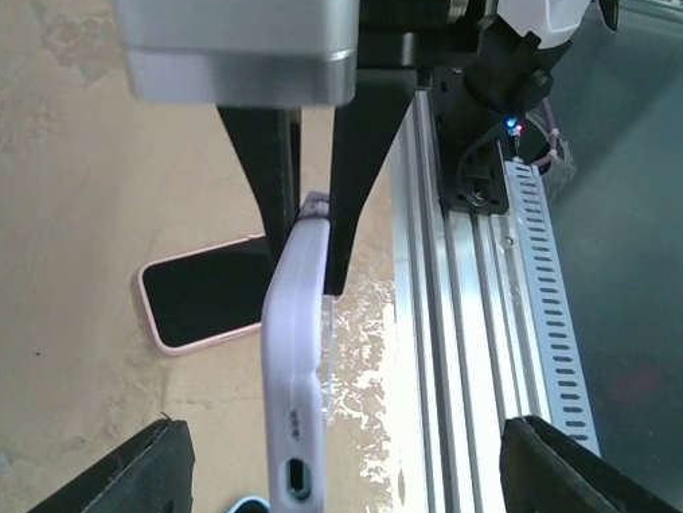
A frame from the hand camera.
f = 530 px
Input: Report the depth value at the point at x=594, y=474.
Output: Its depth is about 2.7 inches.
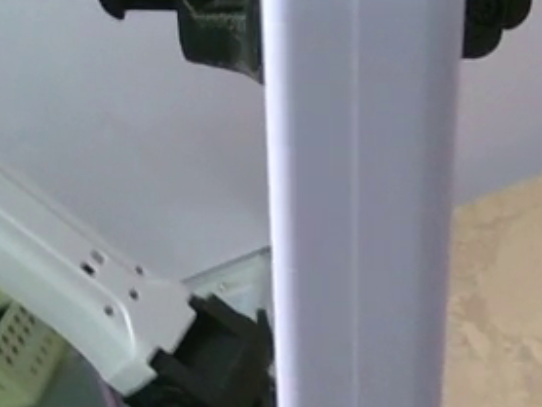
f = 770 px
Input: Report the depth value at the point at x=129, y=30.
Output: Its depth is about 28.1 inches.
